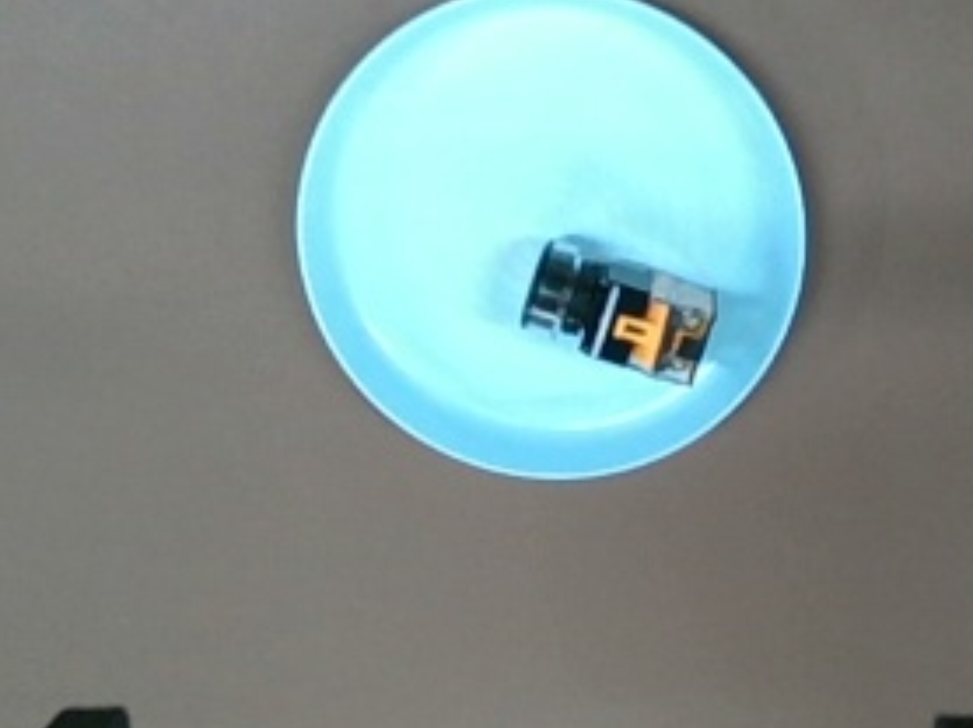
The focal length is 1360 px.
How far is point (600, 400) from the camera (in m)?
0.52
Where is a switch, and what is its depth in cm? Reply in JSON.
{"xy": [624, 309], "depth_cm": 47.5}
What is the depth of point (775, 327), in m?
0.50
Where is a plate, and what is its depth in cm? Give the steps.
Pixel: (432, 176)
Endpoints: (295, 231), (806, 231)
Size in the image = 806 - 295 = 511 px
Actual size ~ 18.6 cm
Distance from the camera = focal length * actual size / size in the image = 1360 * 18.6 / 511 = 49.5 cm
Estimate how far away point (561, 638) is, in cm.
55.5
